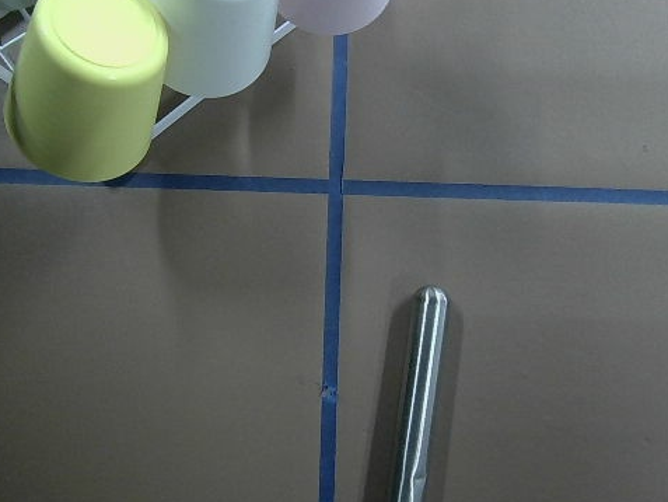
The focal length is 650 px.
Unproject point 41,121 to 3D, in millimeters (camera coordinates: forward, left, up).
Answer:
(300, 136, 60)

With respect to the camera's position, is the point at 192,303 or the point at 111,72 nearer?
the point at 111,72

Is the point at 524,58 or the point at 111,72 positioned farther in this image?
the point at 524,58

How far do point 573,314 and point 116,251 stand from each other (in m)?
0.301

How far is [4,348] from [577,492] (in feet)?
1.250

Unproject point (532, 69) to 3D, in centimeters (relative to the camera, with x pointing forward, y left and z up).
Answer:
(43.9, -13.3, 12.1)

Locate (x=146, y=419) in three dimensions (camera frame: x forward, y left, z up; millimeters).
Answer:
(416, 121, -109)

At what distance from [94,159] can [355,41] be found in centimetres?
20.0

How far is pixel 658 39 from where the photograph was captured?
1.452 ft

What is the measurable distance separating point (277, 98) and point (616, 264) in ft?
0.815

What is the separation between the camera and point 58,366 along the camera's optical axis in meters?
0.417

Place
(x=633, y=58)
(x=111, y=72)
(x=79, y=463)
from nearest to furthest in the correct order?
(x=111, y=72) < (x=79, y=463) < (x=633, y=58)

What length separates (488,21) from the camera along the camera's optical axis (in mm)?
440

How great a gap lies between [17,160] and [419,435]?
31.4 centimetres

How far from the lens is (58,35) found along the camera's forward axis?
0.878 ft

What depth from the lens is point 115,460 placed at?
0.414 meters

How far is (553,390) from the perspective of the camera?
426 millimetres

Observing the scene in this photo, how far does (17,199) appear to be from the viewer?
42.3 centimetres

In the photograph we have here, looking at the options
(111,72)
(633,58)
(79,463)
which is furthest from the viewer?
(633,58)

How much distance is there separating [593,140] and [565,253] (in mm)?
77

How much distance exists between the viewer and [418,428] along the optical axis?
40.3cm

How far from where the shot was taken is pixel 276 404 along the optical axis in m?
0.420
